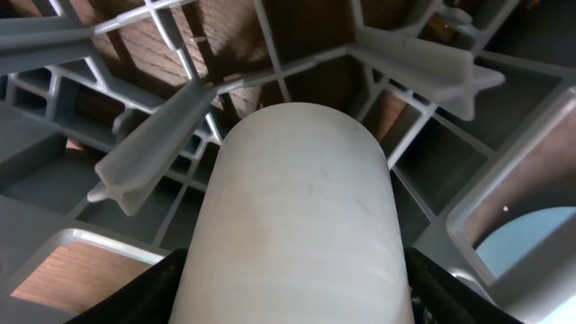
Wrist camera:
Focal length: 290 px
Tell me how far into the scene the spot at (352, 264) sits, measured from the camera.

Approximately 6.8 centimetres.

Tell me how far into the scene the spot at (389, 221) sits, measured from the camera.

Approximately 8.5 centimetres.

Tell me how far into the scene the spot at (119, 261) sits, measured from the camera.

Approximately 19.7 centimetres.

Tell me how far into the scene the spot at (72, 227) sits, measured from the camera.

Approximately 10.2 centimetres.

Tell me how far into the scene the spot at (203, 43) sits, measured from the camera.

Approximately 13.3 centimetres.

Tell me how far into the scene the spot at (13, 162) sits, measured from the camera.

Approximately 11.0 centimetres.

